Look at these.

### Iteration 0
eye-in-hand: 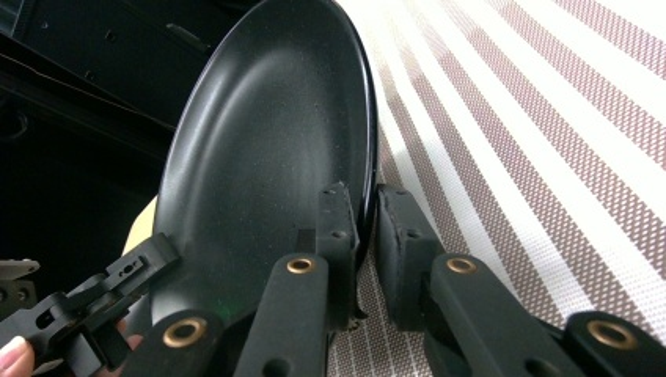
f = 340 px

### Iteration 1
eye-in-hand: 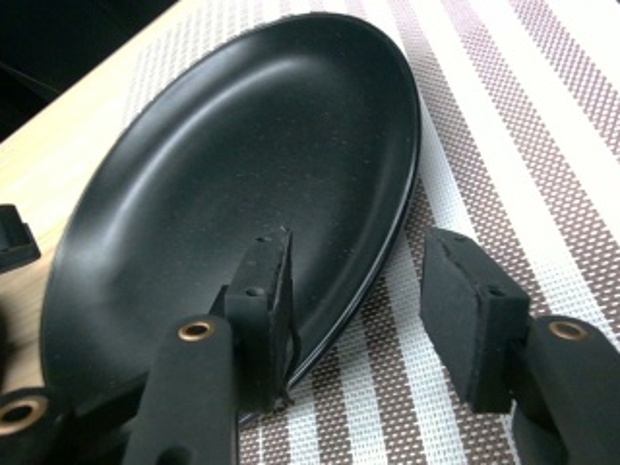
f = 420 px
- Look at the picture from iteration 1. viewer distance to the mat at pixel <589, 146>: 5.1 inches
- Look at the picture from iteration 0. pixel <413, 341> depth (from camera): 6.7 inches
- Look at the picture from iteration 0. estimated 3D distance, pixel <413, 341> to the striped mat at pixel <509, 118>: 5.0 inches
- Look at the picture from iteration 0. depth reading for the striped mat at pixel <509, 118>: 7.2 inches
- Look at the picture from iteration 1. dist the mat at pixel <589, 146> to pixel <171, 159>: 8.4 inches
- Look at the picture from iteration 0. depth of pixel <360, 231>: 3.8 inches
